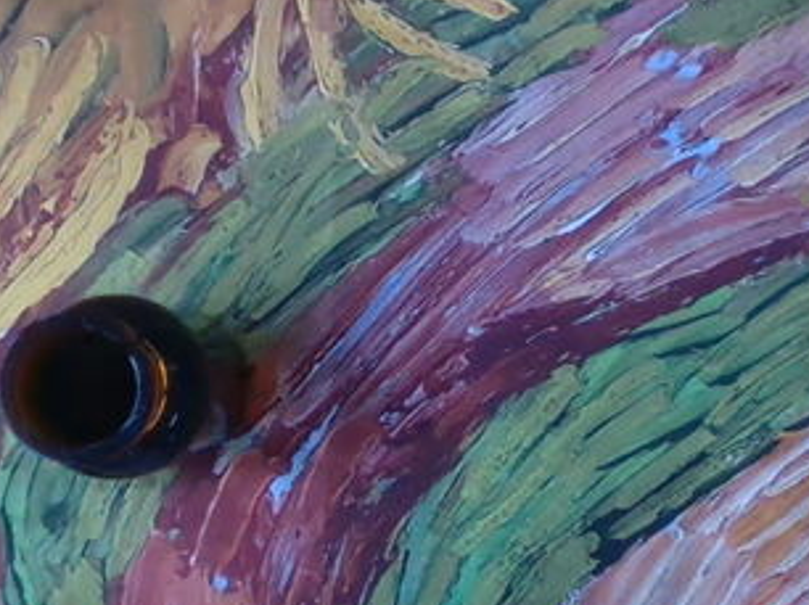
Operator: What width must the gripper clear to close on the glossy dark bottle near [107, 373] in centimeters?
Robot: It's about 5.7 centimetres across.
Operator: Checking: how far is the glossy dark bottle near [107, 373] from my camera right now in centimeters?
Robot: Close to 33.1 centimetres.
